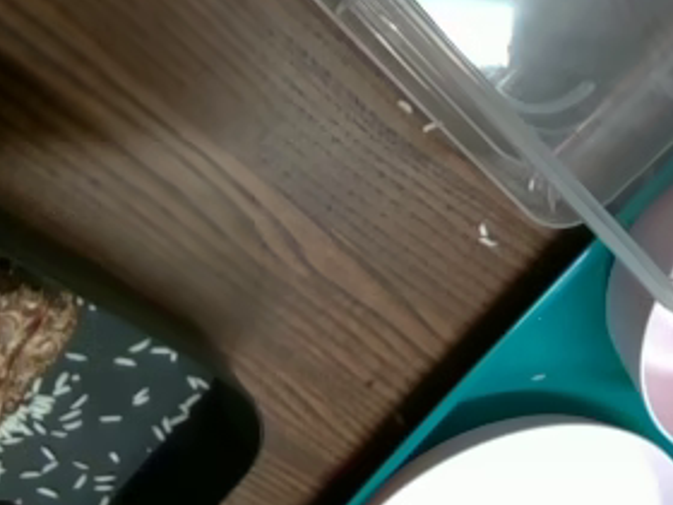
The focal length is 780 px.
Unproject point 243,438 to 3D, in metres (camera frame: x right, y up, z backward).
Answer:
(-0.029, -0.060, -0.252)

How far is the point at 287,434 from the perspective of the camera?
297 millimetres

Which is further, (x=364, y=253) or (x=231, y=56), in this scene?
(x=364, y=253)

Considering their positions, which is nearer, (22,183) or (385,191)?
(22,183)

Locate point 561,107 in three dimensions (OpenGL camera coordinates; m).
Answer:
(0.079, 0.051, -0.269)

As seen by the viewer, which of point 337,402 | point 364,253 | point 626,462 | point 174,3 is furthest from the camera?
point 626,462

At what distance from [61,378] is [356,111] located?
0.130m

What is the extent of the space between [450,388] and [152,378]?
0.114 metres

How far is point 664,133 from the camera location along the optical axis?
0.284 m

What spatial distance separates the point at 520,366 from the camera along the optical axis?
0.308 m

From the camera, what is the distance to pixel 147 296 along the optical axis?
26.2 centimetres

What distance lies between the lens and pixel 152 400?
274 mm

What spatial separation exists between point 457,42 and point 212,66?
79 millimetres

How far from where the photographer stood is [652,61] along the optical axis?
0.271m

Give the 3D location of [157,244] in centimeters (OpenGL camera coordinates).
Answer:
(-5.6, 0.3, -25.6)

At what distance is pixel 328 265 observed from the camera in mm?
274

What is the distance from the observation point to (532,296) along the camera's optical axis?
0.300m

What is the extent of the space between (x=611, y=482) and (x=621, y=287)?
110mm

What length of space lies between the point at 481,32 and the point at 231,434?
0.155 m

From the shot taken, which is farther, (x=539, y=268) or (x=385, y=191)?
(x=539, y=268)

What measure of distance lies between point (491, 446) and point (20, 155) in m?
0.199

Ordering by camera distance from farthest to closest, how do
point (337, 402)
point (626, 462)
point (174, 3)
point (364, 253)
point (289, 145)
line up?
point (626, 462) → point (337, 402) → point (364, 253) → point (289, 145) → point (174, 3)

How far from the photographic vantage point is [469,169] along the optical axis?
273 mm
